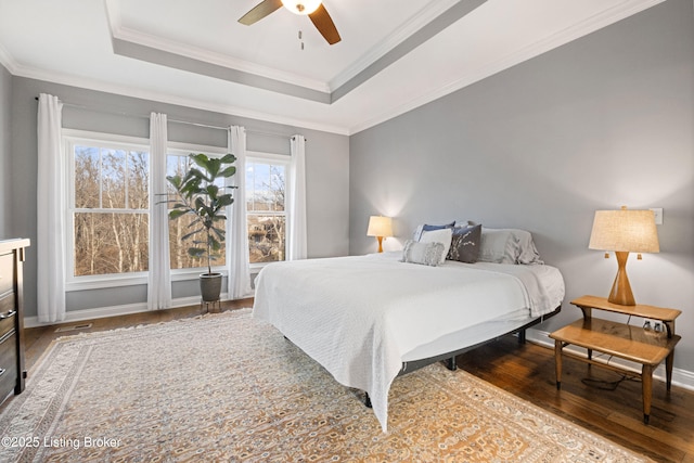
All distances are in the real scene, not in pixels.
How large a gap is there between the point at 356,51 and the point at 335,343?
120 inches

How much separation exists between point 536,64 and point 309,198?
133 inches

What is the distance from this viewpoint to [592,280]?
8.11 feet

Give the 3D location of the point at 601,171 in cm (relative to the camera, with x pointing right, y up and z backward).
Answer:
(203, 48, -242)

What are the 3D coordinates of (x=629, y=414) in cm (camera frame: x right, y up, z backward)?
(161, -104, -173)

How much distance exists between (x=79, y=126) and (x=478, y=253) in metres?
4.53

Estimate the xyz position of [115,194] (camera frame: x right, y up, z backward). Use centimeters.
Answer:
(-285, 45, -374)

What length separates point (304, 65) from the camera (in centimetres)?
361

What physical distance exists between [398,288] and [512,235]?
1.61m

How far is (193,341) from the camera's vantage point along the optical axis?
9.18 ft

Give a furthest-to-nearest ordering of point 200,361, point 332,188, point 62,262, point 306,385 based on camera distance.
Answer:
point 332,188 > point 62,262 > point 200,361 > point 306,385

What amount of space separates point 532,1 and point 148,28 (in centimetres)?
333

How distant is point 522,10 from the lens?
2.30 m

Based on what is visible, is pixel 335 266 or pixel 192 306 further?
pixel 192 306

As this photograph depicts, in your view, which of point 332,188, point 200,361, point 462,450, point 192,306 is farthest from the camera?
point 332,188

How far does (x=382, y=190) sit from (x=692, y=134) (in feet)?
10.5

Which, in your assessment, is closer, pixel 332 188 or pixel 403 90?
pixel 403 90

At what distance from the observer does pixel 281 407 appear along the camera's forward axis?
179 centimetres

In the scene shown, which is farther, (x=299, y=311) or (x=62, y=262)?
(x=62, y=262)

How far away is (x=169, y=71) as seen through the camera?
3.23 metres

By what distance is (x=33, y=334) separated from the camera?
3.00 m

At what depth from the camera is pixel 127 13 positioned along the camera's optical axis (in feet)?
8.74

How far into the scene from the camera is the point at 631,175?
2270 millimetres
